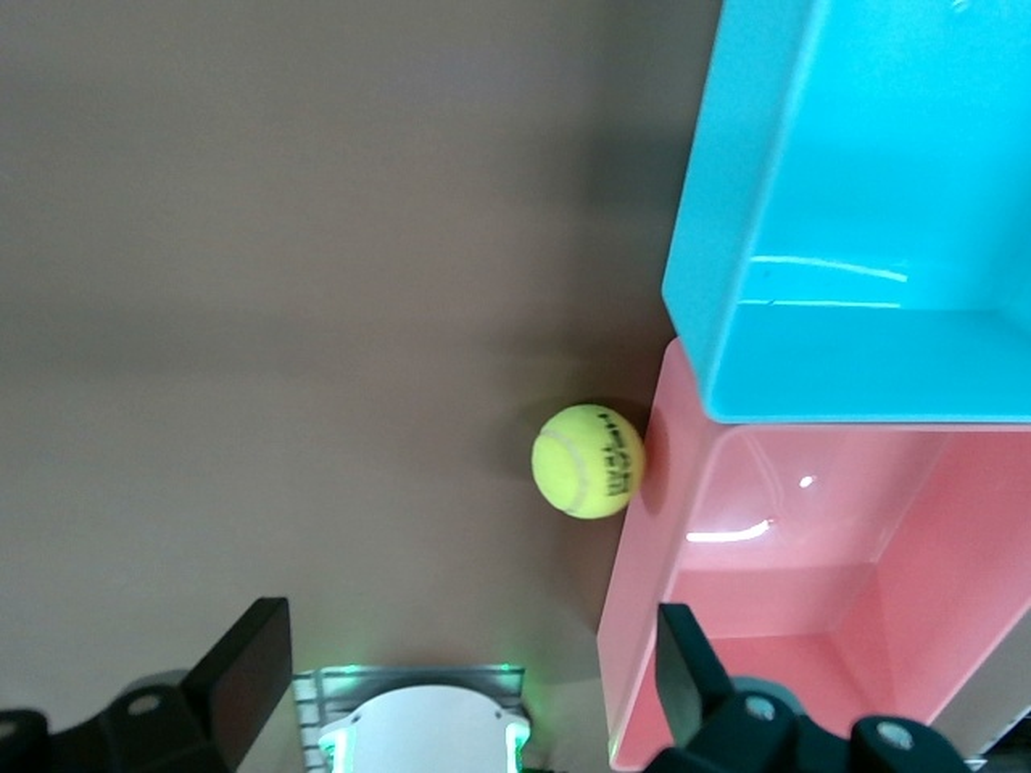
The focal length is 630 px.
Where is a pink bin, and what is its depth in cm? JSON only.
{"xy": [849, 562], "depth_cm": 49.5}
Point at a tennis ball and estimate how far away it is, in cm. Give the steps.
Location: (588, 451)
Endpoints: (587, 405), (587, 517)
Span in the image = 517 - 405 = 112 px
Real span ≈ 6.4 cm
Distance = focal length · real span / span in the image = 630 · 6.4 / 112 = 36.0 cm
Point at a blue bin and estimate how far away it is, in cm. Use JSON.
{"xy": [846, 282], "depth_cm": 35.4}
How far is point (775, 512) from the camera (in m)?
0.454
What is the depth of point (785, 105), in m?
0.196
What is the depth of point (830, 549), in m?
0.484
